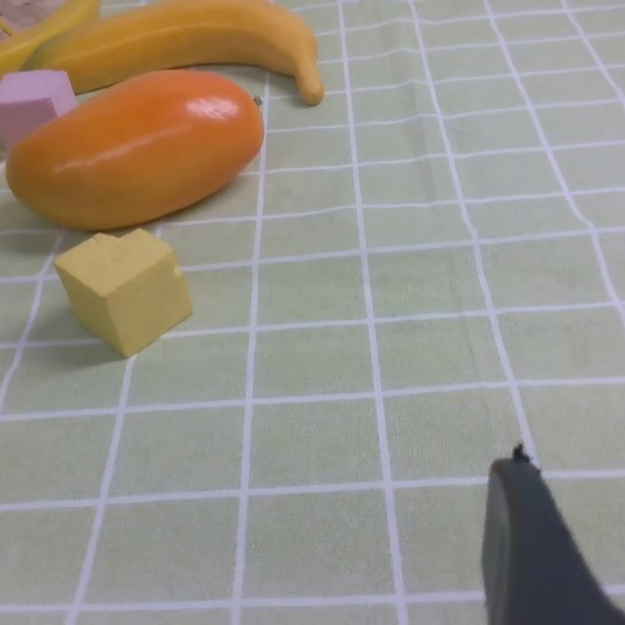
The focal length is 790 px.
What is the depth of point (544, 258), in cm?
34.0
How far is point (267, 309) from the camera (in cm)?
33.4
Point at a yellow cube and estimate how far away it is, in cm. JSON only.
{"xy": [120, 272], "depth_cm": 30.8}
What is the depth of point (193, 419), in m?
0.294
